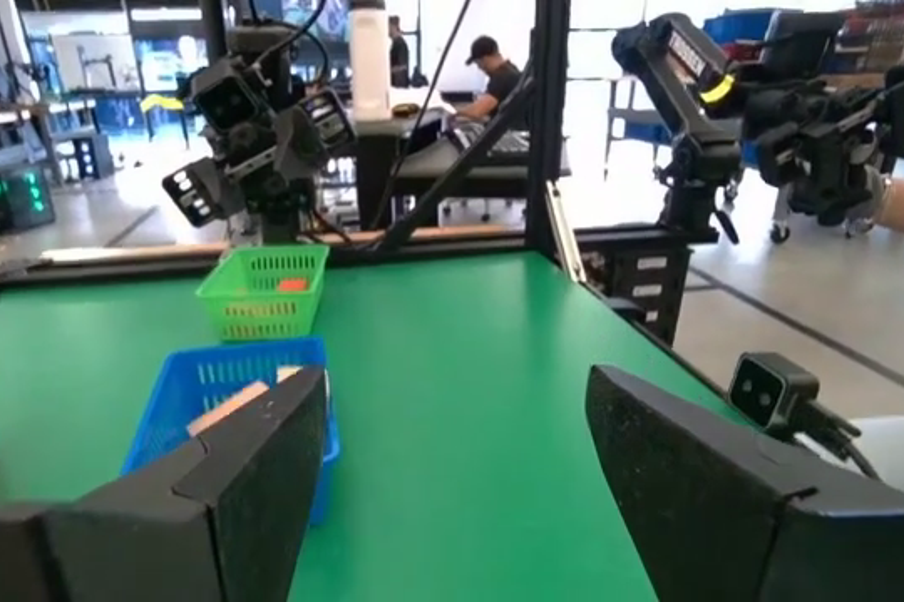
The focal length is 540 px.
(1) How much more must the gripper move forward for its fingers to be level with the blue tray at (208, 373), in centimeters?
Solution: 26.6 centimeters
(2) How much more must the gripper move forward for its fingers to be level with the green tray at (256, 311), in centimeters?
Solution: 38.9 centimeters
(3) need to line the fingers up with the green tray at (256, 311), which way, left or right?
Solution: left
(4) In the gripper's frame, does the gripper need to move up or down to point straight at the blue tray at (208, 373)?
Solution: down
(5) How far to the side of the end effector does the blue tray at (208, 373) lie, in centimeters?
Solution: left by 16.0 centimeters
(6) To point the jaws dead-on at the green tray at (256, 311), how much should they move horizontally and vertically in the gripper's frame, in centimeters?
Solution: left by 15.6 centimeters, then down by 12.6 centimeters
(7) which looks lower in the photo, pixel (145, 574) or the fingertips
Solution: pixel (145, 574)
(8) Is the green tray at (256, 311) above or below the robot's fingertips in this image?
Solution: above
